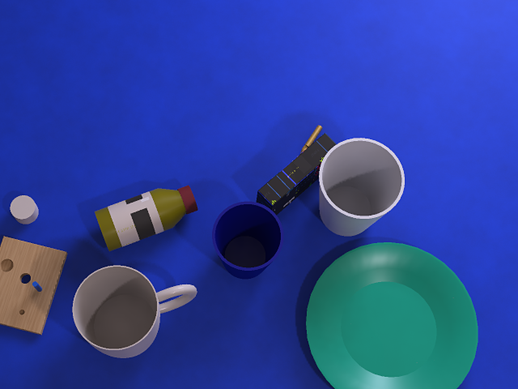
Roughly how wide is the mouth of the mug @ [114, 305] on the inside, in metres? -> 0.081 metres
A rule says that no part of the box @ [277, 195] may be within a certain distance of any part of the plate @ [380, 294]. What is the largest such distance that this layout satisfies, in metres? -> 0.084 metres
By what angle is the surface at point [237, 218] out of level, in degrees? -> 82°
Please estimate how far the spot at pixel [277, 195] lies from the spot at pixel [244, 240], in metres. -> 0.073 metres
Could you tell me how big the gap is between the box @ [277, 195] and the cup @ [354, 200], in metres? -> 0.011 metres
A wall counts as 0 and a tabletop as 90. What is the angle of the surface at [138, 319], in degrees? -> 90°
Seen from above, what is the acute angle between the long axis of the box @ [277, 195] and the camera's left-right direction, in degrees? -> 43°
